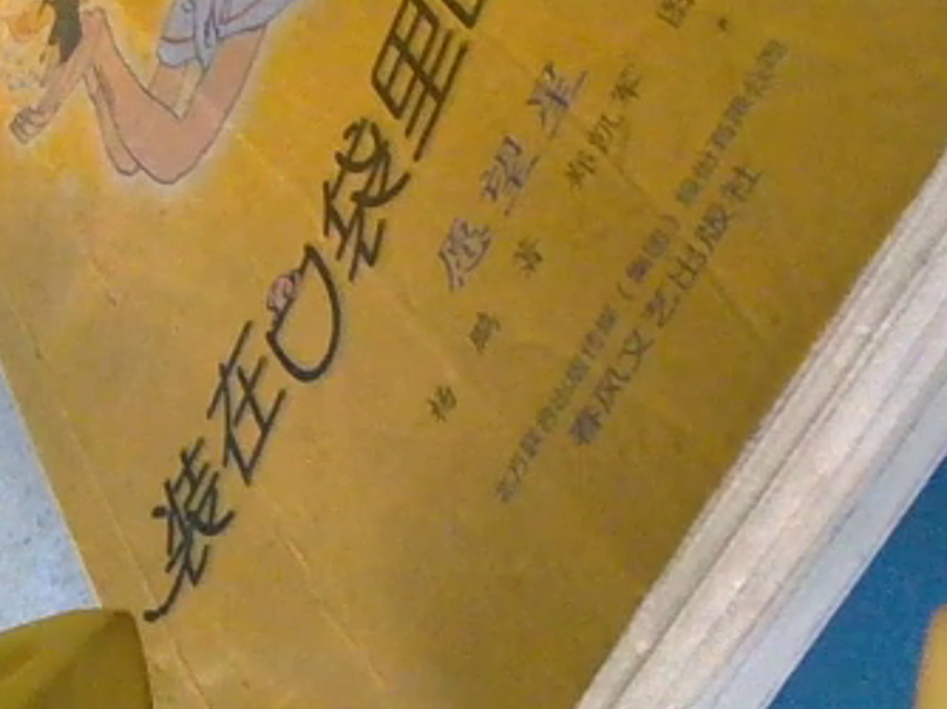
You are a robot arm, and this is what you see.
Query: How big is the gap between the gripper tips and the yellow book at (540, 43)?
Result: 5.8 centimeters from the fingertips.
